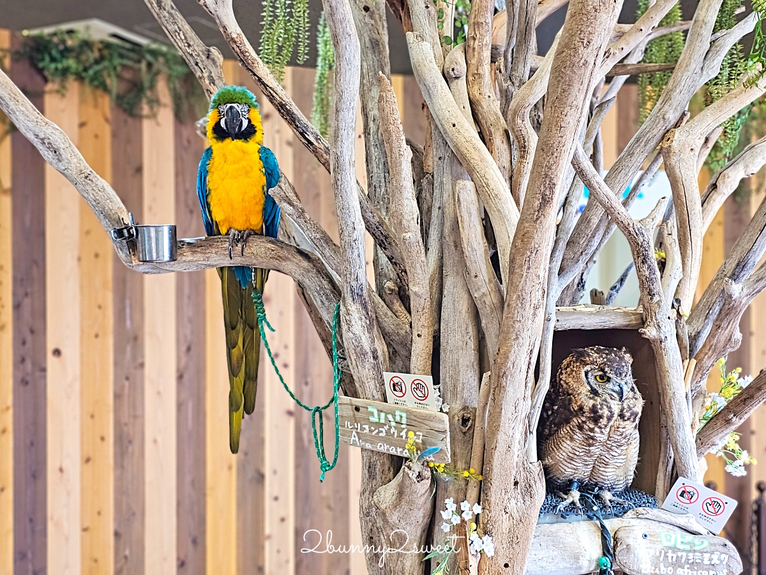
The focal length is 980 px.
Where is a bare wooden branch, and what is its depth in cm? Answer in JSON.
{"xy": [652, 318], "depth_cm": 207.1}
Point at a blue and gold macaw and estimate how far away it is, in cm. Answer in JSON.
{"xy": [240, 218], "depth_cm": 238.4}
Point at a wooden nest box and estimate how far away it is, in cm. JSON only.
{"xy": [643, 368], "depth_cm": 218.2}
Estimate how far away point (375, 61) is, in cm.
219.6
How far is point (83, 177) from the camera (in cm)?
212.7
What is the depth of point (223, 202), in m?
2.426
